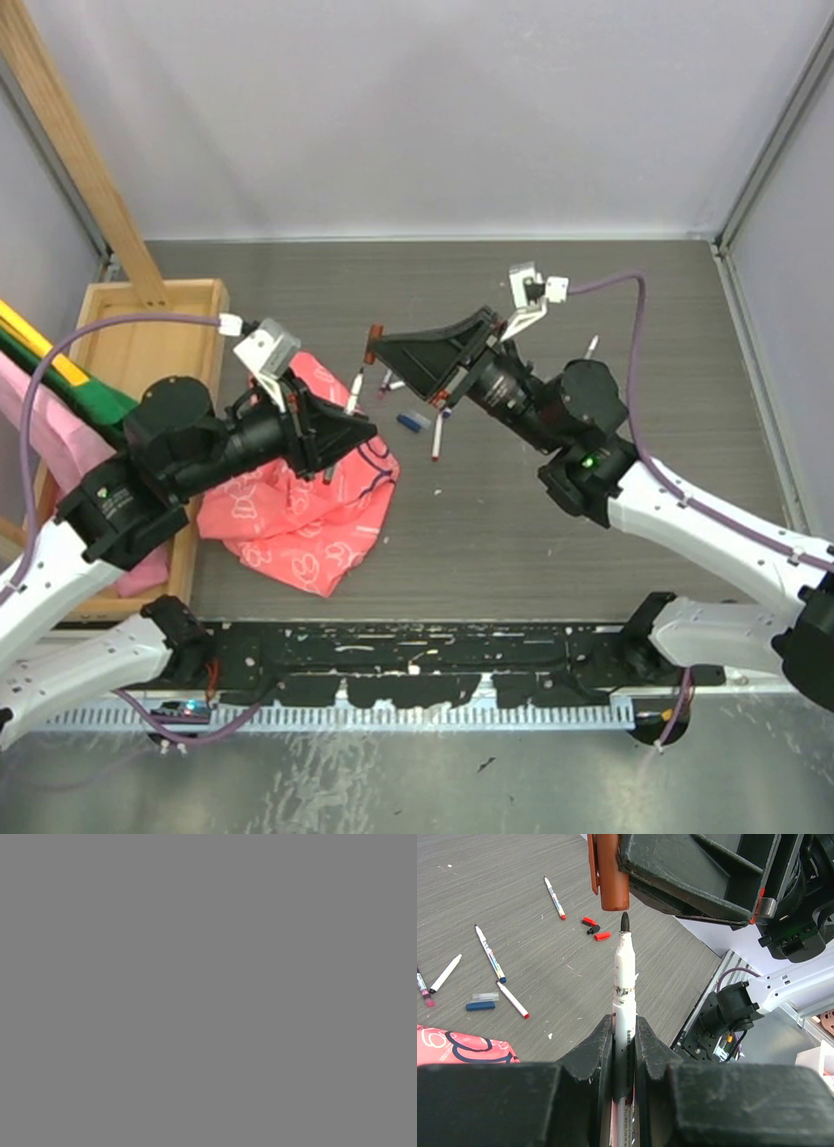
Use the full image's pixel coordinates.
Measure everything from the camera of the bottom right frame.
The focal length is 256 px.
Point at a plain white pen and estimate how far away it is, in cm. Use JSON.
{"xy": [445, 972], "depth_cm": 41.8}
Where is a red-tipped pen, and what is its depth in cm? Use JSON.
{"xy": [554, 897], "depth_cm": 59.5}
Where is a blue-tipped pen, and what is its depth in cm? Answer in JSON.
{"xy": [490, 952], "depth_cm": 46.7}
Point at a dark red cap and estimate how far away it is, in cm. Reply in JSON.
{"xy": [611, 873], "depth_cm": 9.2}
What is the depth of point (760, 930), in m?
0.264
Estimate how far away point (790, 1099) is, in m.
0.032
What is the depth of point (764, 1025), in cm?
69.2
